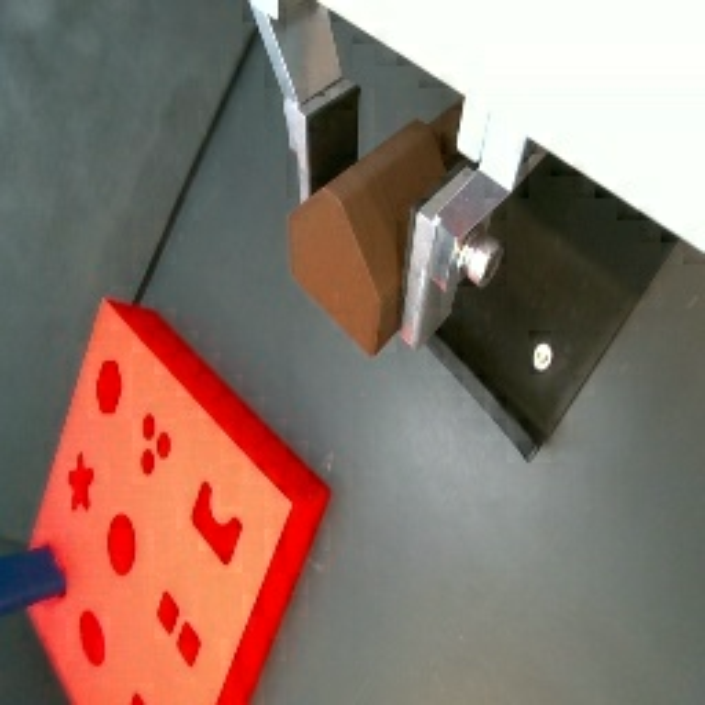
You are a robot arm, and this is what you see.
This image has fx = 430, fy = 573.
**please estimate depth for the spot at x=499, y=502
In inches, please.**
Its depth is about 10.0 in.

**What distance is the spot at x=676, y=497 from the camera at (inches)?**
It's roughly 8.4 in from the lens.

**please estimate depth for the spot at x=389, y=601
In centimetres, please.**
Estimated at 28.2 cm.

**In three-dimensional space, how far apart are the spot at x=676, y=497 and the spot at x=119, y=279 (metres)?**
That's roughly 0.436 m.

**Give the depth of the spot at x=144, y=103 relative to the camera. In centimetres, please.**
The camera is 36.1 cm from the spot at x=144, y=103.

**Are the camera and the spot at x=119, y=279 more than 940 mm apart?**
No

